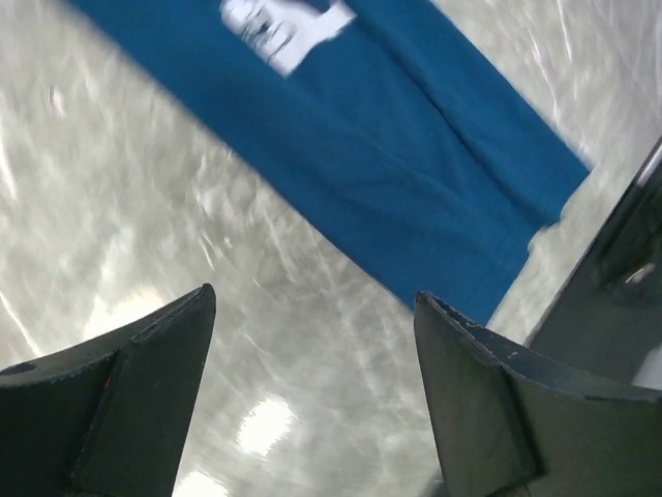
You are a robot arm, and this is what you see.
**Give the straight-line distance between the blue cloth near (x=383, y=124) and the tool tip. Give it in centimeters. Digits only.**
25.0

